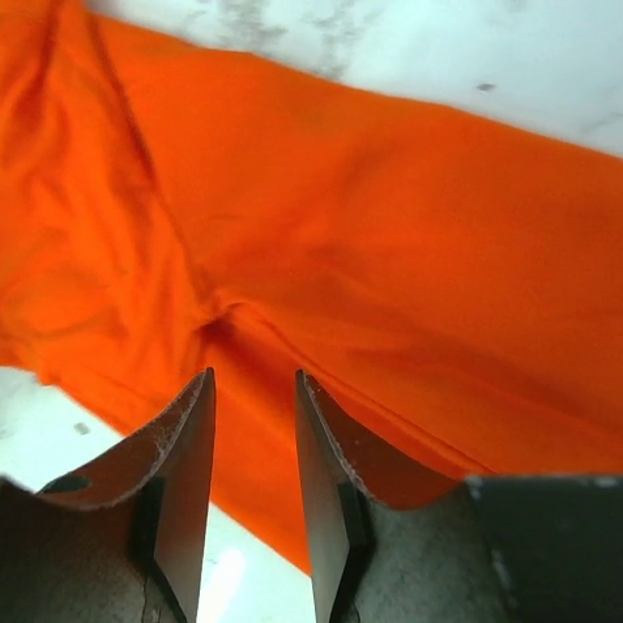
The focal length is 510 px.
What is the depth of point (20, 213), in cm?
27.3
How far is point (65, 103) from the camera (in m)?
0.252
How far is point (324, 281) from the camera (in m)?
0.205
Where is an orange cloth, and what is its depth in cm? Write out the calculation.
Location: (182, 208)
Edge pixels: (240, 520), (369, 93)
Span in the image = √((369 - 240)² + (520 - 93)²) = 446 px
Physical span ≈ 19.0 cm
Depth = focal length × physical span / span in the image = 510 × 19.0 / 446 = 21.7 cm
